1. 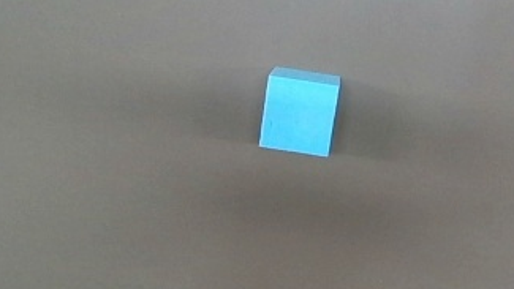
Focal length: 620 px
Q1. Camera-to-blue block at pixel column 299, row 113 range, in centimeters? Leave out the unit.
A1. 51.5

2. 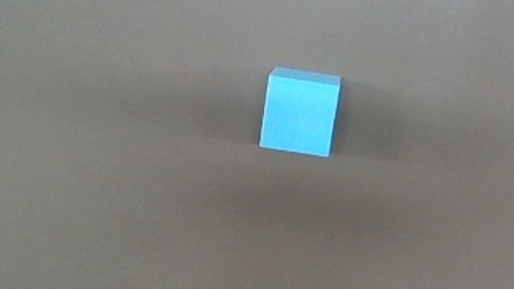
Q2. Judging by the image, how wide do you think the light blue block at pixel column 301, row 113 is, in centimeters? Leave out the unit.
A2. 6.4

